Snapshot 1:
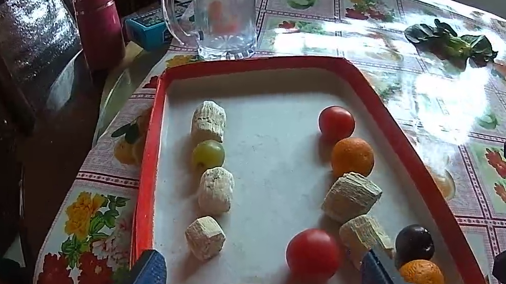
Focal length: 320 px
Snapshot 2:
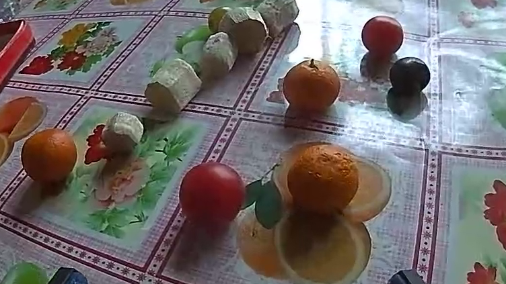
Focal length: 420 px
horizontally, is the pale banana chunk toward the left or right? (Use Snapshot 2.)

Left.

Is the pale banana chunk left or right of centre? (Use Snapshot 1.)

Right.

